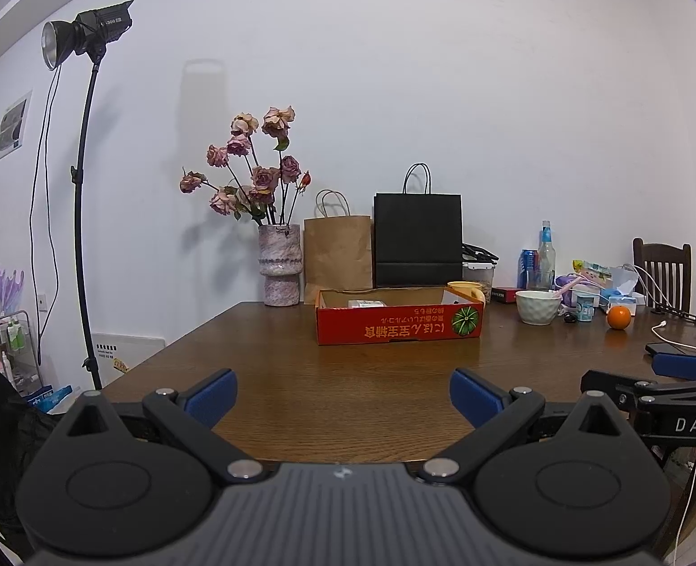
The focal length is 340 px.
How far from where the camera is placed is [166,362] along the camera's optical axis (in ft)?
1.675

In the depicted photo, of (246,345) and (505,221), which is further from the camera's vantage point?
(505,221)

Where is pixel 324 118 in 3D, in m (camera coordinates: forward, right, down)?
(1.004, -0.074, -0.539)

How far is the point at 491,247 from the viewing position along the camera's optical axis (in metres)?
1.041

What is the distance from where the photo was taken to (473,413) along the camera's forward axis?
0.376ft

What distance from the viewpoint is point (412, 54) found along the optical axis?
958mm

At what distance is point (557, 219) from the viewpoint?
1013 mm

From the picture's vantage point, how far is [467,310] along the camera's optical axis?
62.0cm

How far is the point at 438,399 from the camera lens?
0.391 metres

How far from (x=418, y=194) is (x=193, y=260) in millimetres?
775

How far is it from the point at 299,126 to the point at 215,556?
1.131m

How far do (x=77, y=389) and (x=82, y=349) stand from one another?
254 millimetres

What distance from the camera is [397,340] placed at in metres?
0.623

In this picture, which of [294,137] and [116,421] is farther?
[294,137]

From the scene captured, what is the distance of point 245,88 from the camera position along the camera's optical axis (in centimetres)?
99.6

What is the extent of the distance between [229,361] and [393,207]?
2.058ft

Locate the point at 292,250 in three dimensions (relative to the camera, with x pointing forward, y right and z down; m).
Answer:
(0.960, -0.161, -0.095)

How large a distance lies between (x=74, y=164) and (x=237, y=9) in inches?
37.57

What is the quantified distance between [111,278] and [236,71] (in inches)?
36.63

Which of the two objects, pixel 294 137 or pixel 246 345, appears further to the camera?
pixel 294 137

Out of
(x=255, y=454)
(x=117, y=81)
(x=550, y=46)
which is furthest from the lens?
(x=117, y=81)

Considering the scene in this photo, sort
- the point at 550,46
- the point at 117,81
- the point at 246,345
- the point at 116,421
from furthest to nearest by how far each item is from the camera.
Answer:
the point at 117,81 → the point at 550,46 → the point at 246,345 → the point at 116,421

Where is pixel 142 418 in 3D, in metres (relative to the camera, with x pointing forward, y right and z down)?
(0.081, -0.061, 0.040)
